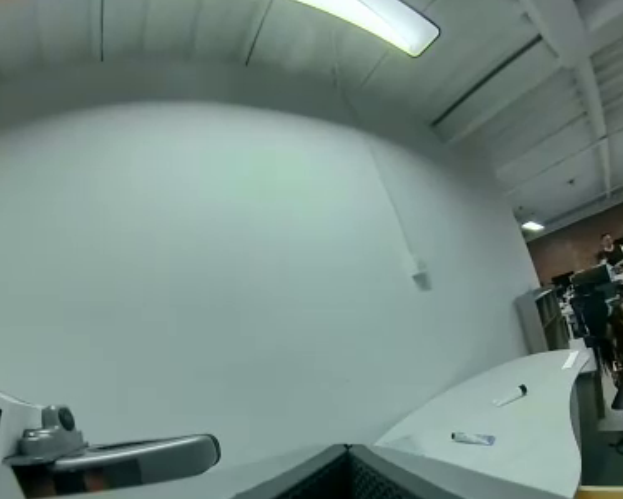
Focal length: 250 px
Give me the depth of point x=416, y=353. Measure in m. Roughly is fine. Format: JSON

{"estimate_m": 0.90}

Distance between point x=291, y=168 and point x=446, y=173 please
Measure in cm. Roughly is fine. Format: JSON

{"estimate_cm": 123}

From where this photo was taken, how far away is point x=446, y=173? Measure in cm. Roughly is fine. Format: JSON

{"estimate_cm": 169}

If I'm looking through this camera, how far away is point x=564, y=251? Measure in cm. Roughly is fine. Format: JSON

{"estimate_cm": 387}

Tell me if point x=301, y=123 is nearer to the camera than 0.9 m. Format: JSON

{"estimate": false}

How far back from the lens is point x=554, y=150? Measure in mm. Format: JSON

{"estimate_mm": 2328}

